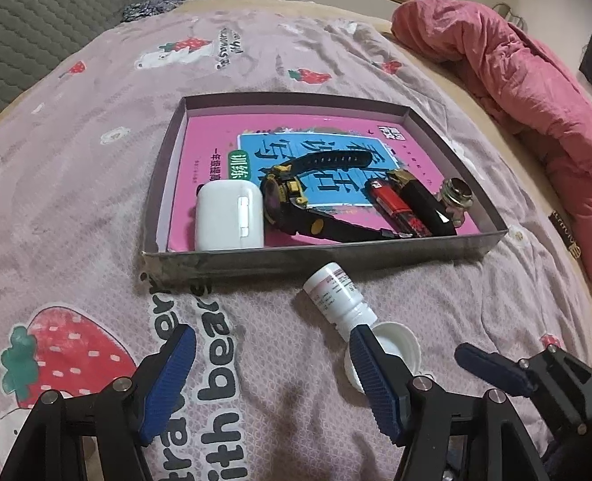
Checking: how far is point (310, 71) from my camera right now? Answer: 39.9 cm
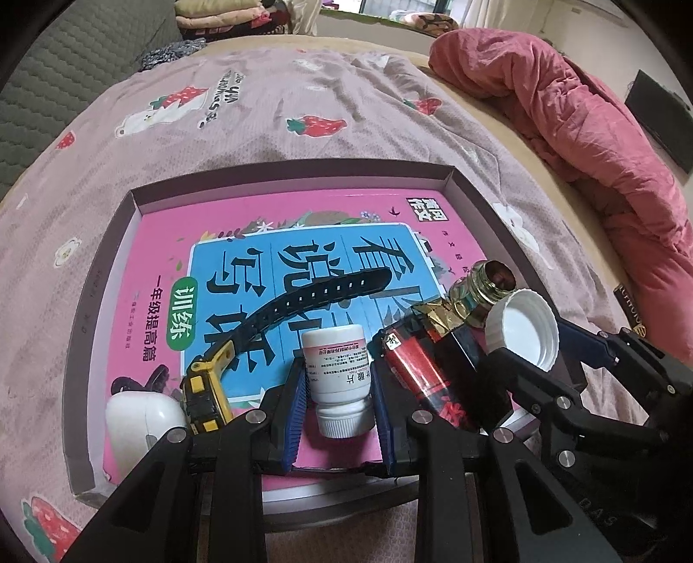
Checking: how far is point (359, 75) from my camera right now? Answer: 42.3 cm
